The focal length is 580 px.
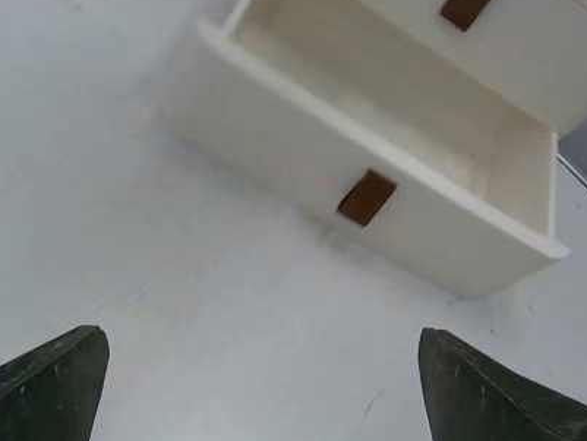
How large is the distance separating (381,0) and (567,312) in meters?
0.281

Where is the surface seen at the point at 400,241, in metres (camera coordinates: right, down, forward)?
(0.071, 0.014, 0.384)

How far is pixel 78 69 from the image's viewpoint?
1.173ft

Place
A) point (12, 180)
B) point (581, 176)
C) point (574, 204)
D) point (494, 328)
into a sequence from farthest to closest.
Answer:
point (581, 176)
point (574, 204)
point (494, 328)
point (12, 180)

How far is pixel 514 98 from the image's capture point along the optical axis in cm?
41.7

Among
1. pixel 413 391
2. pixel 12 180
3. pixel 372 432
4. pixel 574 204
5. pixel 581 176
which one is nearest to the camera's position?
pixel 12 180

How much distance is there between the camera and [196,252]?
1.093 ft

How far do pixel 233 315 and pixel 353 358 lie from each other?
8.1 centimetres

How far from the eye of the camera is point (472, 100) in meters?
0.490

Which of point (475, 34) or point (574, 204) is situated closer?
point (475, 34)

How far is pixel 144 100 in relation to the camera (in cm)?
36.9

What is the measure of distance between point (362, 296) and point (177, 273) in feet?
0.405

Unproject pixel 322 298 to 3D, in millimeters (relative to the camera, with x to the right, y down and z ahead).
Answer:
(18, 49, 359)

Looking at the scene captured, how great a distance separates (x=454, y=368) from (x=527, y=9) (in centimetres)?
31.6

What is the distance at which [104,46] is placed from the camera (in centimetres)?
37.5

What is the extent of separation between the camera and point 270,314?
0.336 metres

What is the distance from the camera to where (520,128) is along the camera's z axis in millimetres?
468

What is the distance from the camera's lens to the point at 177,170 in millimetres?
355

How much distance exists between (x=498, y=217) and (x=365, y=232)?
8.4 centimetres

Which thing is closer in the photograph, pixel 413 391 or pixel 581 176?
pixel 413 391

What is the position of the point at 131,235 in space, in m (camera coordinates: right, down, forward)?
(-0.091, 0.008, 0.320)

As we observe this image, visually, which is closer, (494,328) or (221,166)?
(221,166)

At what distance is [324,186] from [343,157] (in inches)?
1.15
